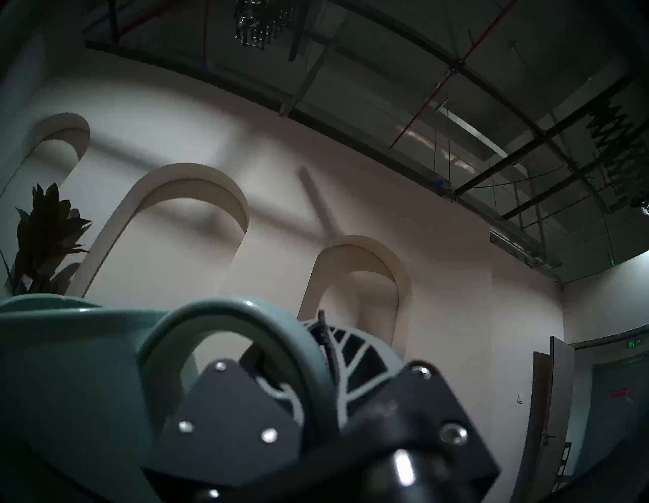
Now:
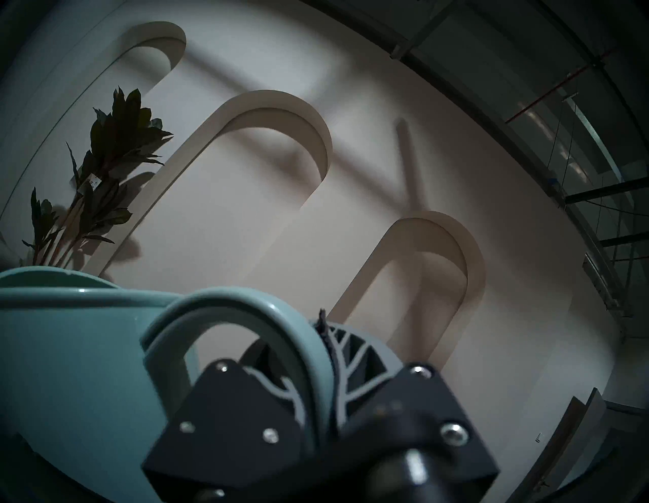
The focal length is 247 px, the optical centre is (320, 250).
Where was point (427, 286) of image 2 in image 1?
[364, 300]
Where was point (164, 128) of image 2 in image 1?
[83, 216]
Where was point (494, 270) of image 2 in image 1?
[414, 268]
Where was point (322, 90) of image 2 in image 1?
[226, 155]
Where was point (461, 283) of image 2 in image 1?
[392, 288]
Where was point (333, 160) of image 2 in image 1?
[251, 213]
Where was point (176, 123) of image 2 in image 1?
[93, 210]
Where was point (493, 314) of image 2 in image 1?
[427, 305]
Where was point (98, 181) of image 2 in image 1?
[31, 280]
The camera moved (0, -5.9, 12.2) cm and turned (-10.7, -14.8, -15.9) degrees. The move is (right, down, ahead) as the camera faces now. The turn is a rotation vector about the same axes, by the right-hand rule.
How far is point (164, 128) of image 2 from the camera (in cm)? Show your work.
In image 1: (83, 216)
Lens distortion: too large to triangulate
Depth by eye ≈ 139.0 cm
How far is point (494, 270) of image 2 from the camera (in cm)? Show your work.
In image 1: (414, 268)
Lens distortion: too large to triangulate
Depth by eye ≈ 158.9 cm
